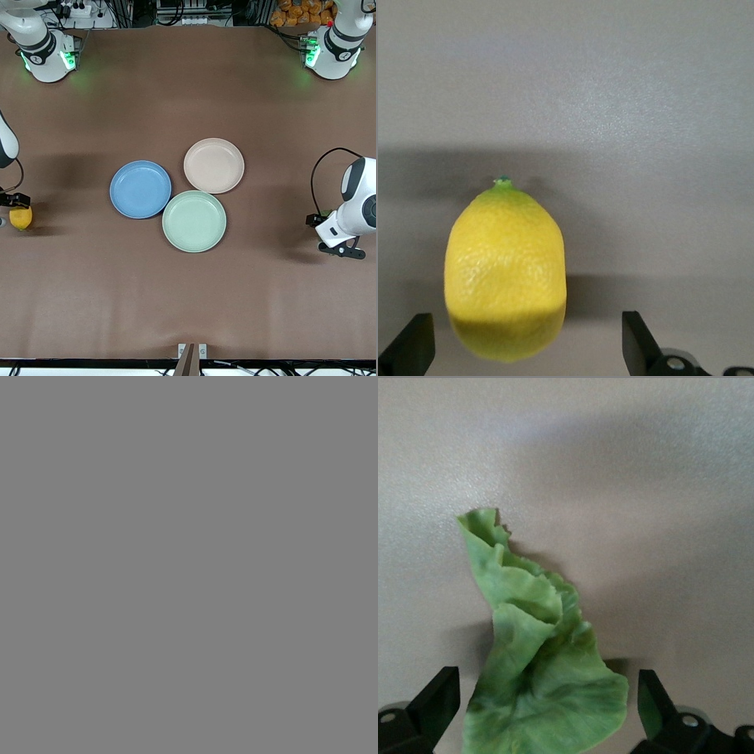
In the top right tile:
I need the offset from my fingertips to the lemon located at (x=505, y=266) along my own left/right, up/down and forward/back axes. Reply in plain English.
You'd move 1 centimetre to the left, 3 centimetres up and 2 centimetres back.
